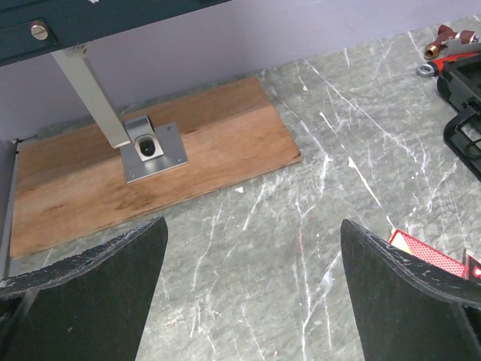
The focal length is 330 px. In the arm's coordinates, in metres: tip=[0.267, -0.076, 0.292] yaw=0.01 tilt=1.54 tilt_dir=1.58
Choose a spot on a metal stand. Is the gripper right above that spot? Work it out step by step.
Metal stand: pixel (152, 148)
Where the gripper would land: (277, 354)
Offset right in the image ≈ -0.183 m
Offset up in the image ≈ 0.273 m
Image right, in the arm's axes = (cos(yaw), sin(yaw)) = (cos(0.01), sin(0.01)) = (1.000, 0.010)
Image up, in the arm's axes = (-sin(yaw), cos(yaw)) = (-0.010, 1.000)
Move = offset right · image right + offset up · image up = -0.183 · (1.000, 0.010) + 0.273 · (-0.010, 1.000) = (-0.186, 0.271) m
Goal = tip + move = (0.267, -0.076) + (-0.186, 0.271) = (0.081, 0.195) m
Length of the move = √((-0.186)² + 0.271²) = 0.329 m
Lined up (within 0.02 m)? 0.329 ≥ 0.02, so no
